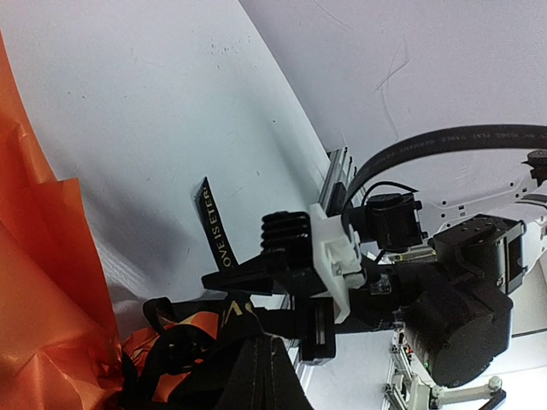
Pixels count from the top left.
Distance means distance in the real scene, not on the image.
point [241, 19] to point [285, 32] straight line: 89 millimetres
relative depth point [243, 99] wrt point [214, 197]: 79 millimetres
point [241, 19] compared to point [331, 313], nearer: point [331, 313]
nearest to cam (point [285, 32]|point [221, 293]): point [221, 293]
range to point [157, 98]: 260 millimetres
